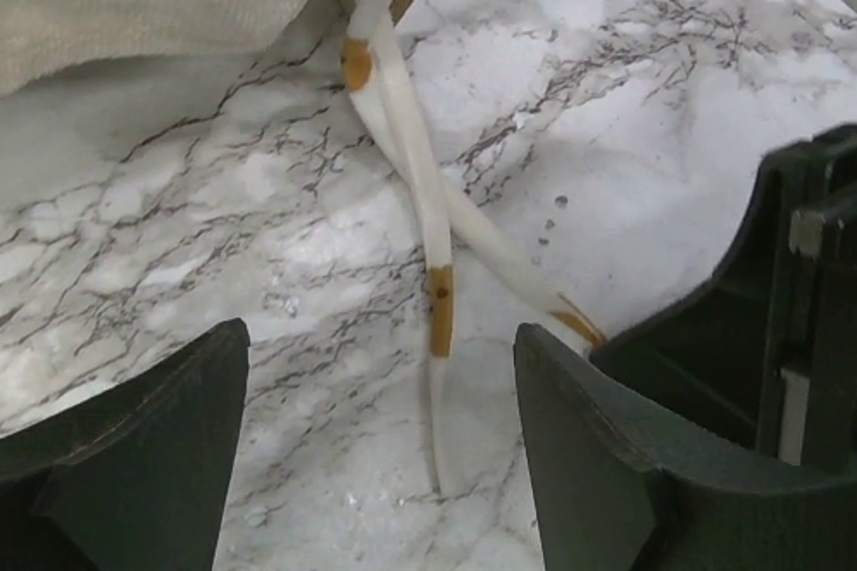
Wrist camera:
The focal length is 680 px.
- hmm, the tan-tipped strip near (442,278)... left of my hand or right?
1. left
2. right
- 2
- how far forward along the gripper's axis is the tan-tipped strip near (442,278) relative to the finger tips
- 3 in
